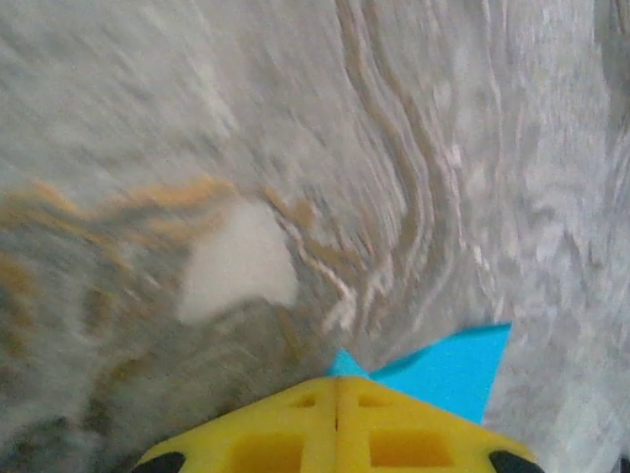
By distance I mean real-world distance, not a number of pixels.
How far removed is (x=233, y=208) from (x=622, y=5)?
0.163 meters

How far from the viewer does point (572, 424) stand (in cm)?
29.1

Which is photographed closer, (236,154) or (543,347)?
(236,154)

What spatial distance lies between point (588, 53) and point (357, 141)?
10.9 cm

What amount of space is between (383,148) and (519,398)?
0.151 metres

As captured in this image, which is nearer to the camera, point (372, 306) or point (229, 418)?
point (229, 418)

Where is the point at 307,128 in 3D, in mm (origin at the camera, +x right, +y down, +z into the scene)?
(-1, -16, 72)

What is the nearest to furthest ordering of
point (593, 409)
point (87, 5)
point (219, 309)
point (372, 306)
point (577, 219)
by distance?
point (87, 5) → point (219, 309) → point (372, 306) → point (577, 219) → point (593, 409)

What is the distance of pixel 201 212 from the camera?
6.3 centimetres

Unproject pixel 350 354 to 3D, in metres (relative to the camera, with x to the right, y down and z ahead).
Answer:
(0.007, 0.023, 0.097)

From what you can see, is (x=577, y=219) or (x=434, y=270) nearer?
(x=434, y=270)

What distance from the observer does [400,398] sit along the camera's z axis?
80mm

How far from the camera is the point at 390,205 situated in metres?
0.093

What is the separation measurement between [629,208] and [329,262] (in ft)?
0.752

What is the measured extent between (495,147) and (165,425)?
95 millimetres

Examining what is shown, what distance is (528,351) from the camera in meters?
0.184

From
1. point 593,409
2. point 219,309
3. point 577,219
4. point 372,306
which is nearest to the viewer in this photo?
point 219,309

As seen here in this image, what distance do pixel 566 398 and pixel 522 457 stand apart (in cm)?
23.2

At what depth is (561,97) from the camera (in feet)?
0.458

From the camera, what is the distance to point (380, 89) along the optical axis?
0.267 feet

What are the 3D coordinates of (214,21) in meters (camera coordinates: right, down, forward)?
(-0.012, -0.026, 0.057)

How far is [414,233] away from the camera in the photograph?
10.2 centimetres

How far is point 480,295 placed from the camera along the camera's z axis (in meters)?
0.136
